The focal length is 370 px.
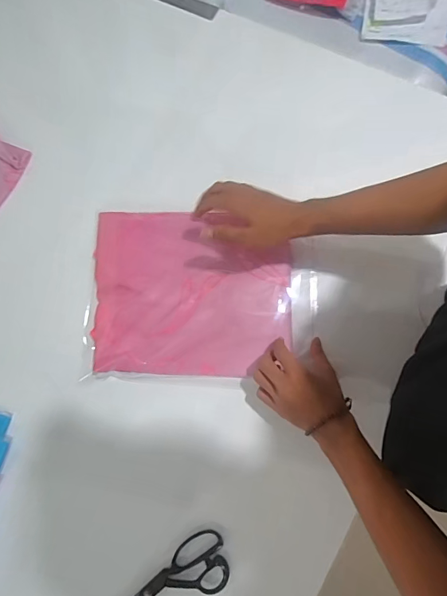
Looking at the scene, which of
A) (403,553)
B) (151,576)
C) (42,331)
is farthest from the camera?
(42,331)

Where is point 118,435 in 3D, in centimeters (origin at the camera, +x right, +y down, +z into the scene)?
(-16.4, 21.6, 58.4)

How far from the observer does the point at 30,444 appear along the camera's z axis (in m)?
0.589

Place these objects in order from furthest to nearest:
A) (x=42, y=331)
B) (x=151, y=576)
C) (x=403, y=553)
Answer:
(x=42, y=331)
(x=151, y=576)
(x=403, y=553)

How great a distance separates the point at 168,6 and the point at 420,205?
2.053 ft

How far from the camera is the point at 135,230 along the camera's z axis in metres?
0.619

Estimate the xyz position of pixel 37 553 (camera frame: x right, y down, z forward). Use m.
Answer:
(-0.274, 0.376, 0.549)

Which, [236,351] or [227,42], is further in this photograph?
[227,42]

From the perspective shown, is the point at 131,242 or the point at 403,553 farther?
the point at 131,242

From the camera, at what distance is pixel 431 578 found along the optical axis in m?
0.348

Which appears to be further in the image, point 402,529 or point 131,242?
point 131,242

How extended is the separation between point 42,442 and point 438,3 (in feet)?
3.419

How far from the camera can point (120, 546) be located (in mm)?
552

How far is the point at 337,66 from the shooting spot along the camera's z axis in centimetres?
66.3

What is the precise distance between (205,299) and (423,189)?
0.334 meters

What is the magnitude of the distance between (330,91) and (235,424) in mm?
610

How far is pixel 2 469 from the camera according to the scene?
0.577 m

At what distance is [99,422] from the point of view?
1.940 ft

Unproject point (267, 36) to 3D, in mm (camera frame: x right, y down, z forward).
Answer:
(82, -482, 687)

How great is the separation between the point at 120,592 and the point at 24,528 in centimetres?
16.9

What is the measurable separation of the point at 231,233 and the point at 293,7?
0.595m

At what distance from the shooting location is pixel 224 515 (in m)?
0.554

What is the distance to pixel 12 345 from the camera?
652 mm
